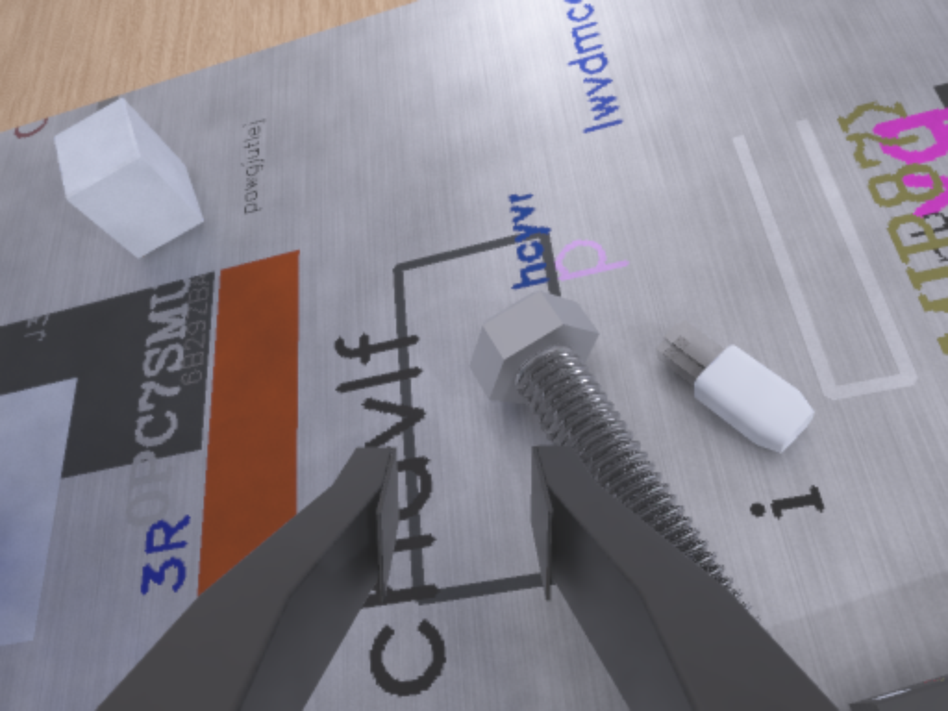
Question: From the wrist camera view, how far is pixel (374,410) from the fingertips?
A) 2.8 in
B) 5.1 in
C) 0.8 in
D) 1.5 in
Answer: A) 2.8 in

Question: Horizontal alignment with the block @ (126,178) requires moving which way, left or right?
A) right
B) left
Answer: B) left

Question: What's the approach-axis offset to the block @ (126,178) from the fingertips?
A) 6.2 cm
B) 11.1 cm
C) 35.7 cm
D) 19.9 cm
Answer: B) 11.1 cm

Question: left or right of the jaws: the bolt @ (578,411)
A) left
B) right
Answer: B) right

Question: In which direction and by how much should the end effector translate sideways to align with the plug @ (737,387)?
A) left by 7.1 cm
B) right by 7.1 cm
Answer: B) right by 7.1 cm

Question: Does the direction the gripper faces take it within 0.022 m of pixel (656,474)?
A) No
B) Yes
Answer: A) No

